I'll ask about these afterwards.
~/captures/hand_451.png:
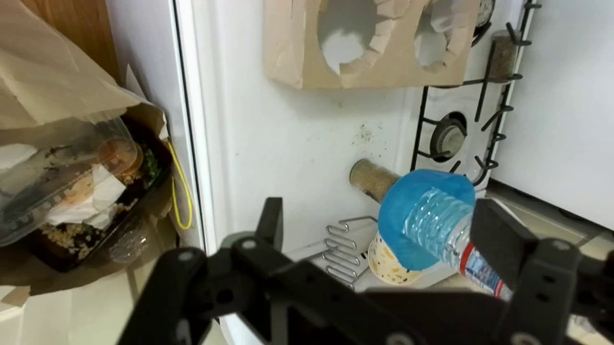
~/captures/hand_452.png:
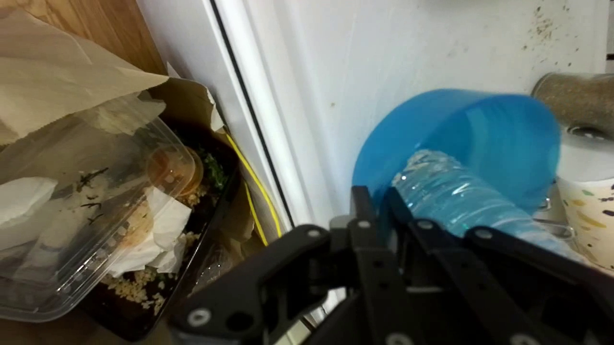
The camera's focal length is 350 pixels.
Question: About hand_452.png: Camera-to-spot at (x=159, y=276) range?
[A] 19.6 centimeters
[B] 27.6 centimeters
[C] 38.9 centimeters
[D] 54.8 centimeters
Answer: C

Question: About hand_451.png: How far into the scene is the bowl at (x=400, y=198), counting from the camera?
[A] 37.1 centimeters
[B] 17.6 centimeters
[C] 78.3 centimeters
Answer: A

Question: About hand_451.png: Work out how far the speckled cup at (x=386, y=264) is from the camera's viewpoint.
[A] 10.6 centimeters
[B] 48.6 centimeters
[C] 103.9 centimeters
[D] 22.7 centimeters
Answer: B

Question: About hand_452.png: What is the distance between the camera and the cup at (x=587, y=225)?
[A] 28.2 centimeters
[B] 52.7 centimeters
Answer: A

